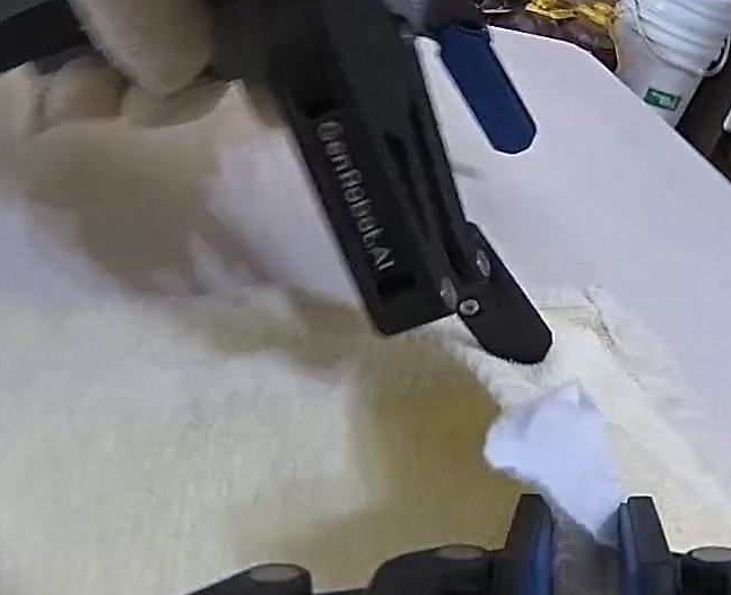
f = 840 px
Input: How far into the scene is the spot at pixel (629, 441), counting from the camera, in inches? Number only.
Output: 8.9
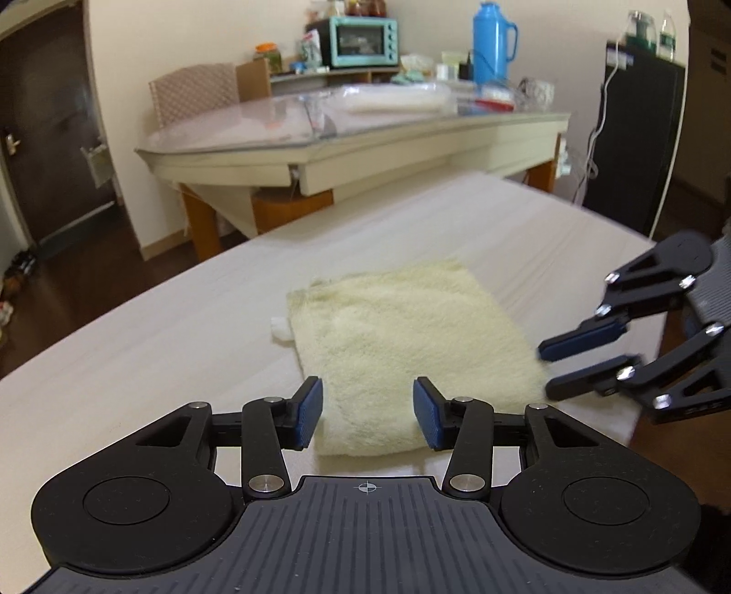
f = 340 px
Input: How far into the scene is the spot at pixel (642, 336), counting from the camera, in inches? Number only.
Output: 8.3
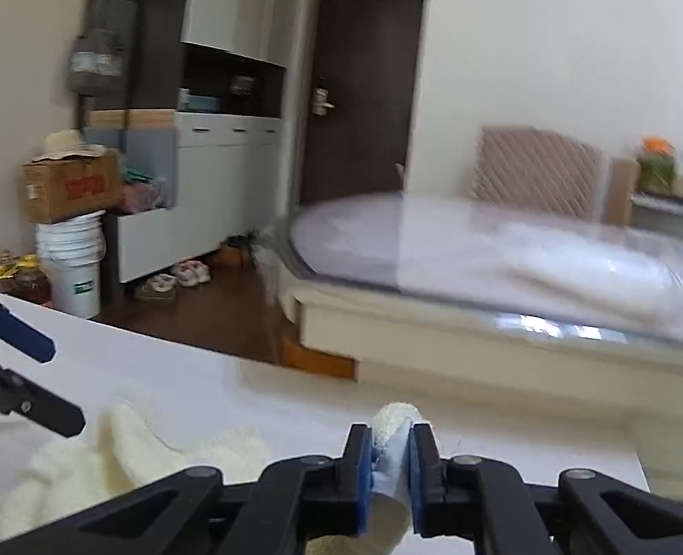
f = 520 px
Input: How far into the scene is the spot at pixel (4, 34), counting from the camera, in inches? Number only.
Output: 63.2
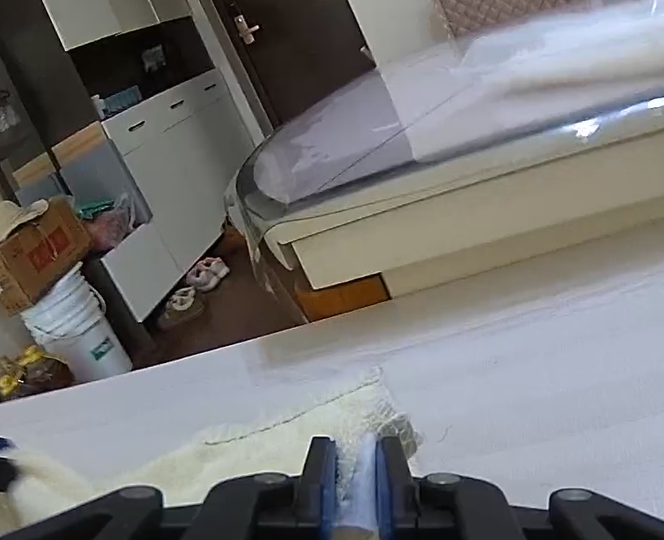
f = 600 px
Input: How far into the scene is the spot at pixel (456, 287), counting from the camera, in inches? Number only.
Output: 15.0
